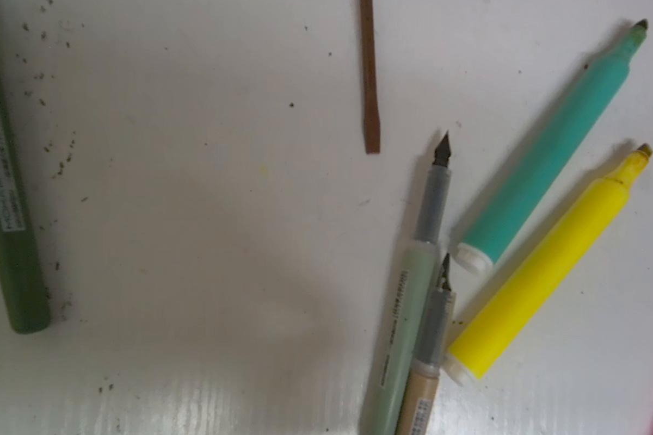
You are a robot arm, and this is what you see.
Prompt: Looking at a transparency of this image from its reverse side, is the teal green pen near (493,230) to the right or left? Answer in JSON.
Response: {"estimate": "left"}

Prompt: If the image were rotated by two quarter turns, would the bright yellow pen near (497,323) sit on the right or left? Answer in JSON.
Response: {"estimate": "left"}

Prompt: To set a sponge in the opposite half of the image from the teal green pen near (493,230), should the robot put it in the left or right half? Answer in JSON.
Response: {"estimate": "left"}

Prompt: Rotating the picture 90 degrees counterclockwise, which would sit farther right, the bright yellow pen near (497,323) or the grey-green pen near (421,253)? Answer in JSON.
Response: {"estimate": "the bright yellow pen"}

